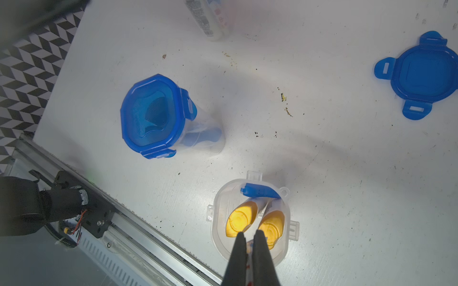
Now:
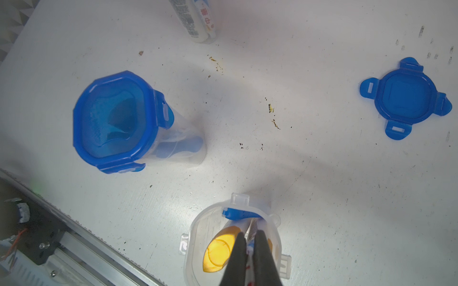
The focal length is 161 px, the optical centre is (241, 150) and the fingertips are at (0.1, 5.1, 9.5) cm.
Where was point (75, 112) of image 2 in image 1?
[122, 110]
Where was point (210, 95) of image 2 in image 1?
[226, 89]
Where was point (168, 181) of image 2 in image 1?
[193, 168]
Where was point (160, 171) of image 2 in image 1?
[186, 160]
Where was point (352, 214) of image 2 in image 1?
[366, 195]
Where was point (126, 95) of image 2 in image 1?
[158, 94]
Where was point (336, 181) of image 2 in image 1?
[349, 164]
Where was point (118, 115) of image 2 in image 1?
[152, 112]
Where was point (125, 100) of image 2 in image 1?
[158, 98]
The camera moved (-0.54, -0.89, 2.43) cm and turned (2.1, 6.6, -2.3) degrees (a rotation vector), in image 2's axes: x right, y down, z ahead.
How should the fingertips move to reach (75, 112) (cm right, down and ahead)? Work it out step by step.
Match in image 1: (122, 110)
Lens distortion: small, but non-square pixels can throw off triangulation
Depth by eye ≈ 14.6 cm
Right of the camera ≈ -15.2 cm
Down from the camera ≈ -3.3 cm
From the fingertips = (right, down, depth) - fingertips = (-15.2, -3.3, 14.6) - (0.1, 5.1, 9.5) = (-15.3, -8.4, 5.1) cm
Would the fingertips close on that exact spot? no
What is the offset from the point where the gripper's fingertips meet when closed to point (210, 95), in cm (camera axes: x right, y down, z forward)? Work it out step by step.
Match in image 1: (226, 89)
Lens distortion: small
Without the rotation = (226, 89) rotated by (-2.1, -6.6, 2.3) degrees = (210, 94)
Disparity in y = 94 - 95 = -1 px, too small to triangulate
Depth by eye ≈ 29.7 cm
Right of the camera ≈ -5.8 cm
Down from the camera ≈ -9.5 cm
From the fingertips = (right, down, depth) - fingertips = (-5.8, -9.5, 29.7) - (0.1, 5.1, 9.5) = (-5.9, -14.6, 20.2) cm
Would the fingertips close on that exact spot? no
